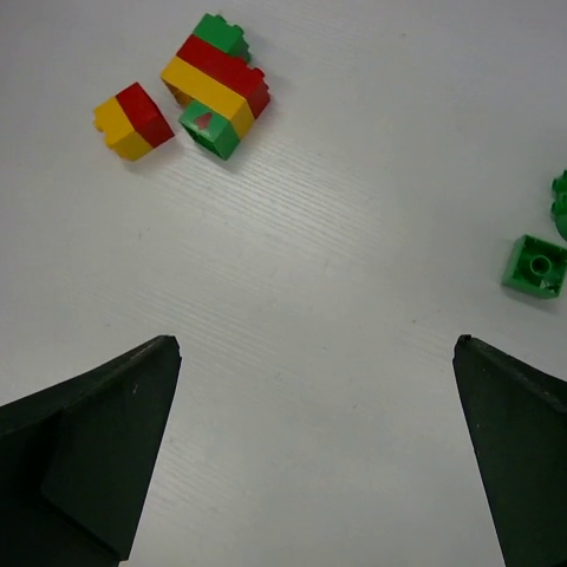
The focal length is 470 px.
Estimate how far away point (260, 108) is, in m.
0.337
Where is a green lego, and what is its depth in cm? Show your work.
Location: (539, 262)
Endpoints: (510, 258), (565, 277)
Size in pixels = √((565 - 510)² + (277 - 258)²) = 58 px
True size ≈ 3.5 cm
Distance = focal length × true size / size in pixels = 470 × 3.5 / 58 = 28.4 cm
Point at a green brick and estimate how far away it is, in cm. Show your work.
Location: (208, 129)
Endpoints: (184, 112), (235, 146)
Size in pixels = √((235 - 184)² + (146 - 112)²) = 61 px
True size ≈ 4.1 cm
Distance = focal length × true size / size in pixels = 470 × 4.1 / 61 = 31.6 cm
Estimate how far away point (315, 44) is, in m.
0.347
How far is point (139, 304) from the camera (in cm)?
33.0
